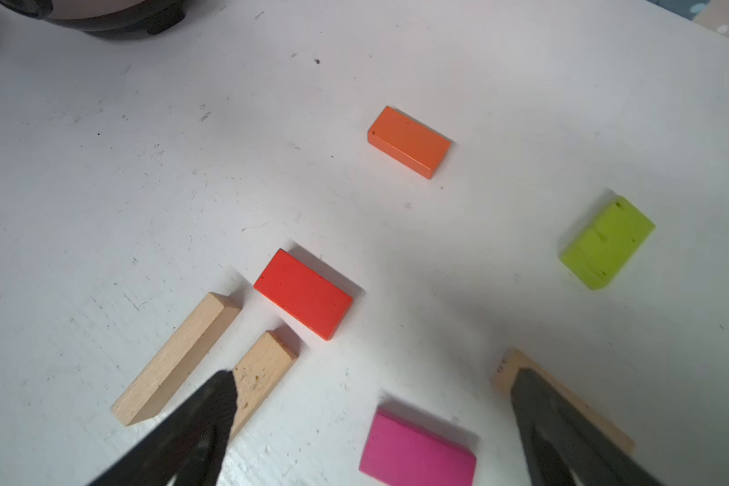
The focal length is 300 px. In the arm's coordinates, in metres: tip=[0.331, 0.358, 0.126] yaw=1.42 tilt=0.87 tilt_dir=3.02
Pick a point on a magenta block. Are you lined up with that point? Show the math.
Magenta block: at (418, 451)
Where the gripper would land if lowered straight down: (382, 369)
Offset right in the picture: about 0.020 m
Offset up in the picture: about -0.038 m
Picture right, in the arm's axes = (cos(yaw), sin(yaw)) = (cos(1.42), sin(1.42)) = (0.150, 0.989)
Picture up, in the arm's axes = (-sin(yaw), cos(yaw)) = (-0.989, 0.150)
Move = offset right * picture right + offset up * picture up = 0.020 * (0.150, 0.989) + (-0.038) * (-0.989, 0.150) = (0.041, 0.014) m
Target = tip + move = (0.331, 0.358) + (0.041, 0.014) = (0.372, 0.372) m
Length of the move = sqrt(0.041^2 + 0.014^2) = 0.043 m
Lined up (within 0.02 m)? 0.043 >= 0.02, so no
